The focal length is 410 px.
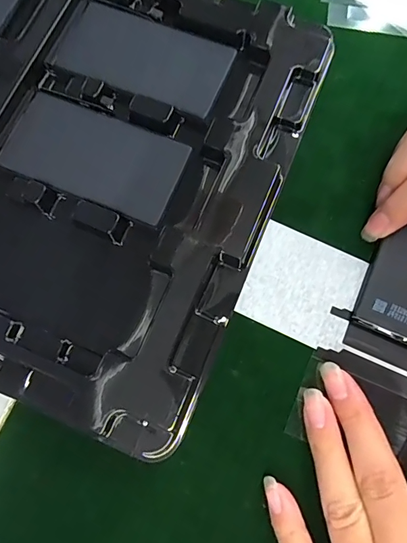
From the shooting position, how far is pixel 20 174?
0.190 meters

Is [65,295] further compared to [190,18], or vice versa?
[190,18]

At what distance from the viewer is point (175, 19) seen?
20.9cm

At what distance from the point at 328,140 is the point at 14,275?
0.174m

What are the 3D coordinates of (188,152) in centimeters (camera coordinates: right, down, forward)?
(-0.7, -5.6, 19.4)

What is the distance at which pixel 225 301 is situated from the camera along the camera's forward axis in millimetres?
185

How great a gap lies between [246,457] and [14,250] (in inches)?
5.49

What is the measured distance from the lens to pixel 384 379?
197mm

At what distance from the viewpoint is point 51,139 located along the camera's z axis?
194mm

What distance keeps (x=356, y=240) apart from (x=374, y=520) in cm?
12.3

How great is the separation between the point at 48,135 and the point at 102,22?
0.226 ft

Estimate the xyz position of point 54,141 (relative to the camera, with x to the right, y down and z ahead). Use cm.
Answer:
(-7.1, -6.2, 19.4)

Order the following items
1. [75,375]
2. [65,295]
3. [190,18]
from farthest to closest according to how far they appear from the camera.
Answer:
[190,18]
[65,295]
[75,375]

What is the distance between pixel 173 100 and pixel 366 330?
0.144 meters

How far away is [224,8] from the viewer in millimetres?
212

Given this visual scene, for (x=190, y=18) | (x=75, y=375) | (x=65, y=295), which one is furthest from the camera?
(x=190, y=18)

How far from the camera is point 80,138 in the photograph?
19.6 centimetres

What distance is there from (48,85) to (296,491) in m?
0.220

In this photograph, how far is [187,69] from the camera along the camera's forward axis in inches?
8.00

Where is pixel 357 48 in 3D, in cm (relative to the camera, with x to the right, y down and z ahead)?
(8.9, -12.9, 24.1)

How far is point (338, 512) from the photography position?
0.545 ft

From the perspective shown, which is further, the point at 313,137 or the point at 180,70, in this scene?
the point at 313,137
